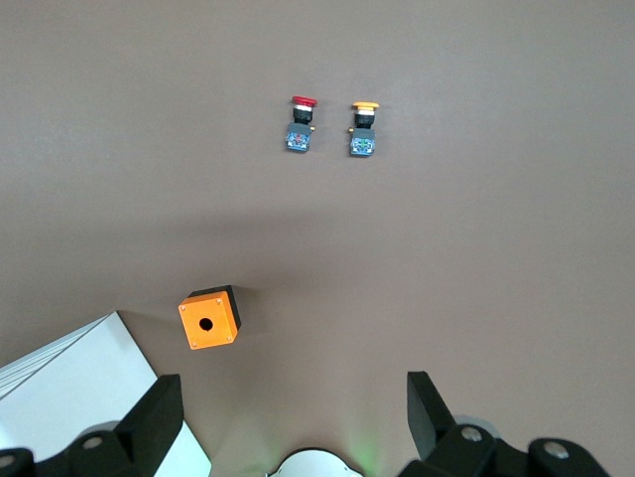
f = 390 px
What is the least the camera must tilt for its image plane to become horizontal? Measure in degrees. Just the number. 12
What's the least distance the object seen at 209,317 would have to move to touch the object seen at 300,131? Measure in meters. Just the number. 0.242
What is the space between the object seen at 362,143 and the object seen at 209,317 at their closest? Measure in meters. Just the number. 0.292
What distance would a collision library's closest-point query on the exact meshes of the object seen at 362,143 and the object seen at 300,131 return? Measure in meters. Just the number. 0.054
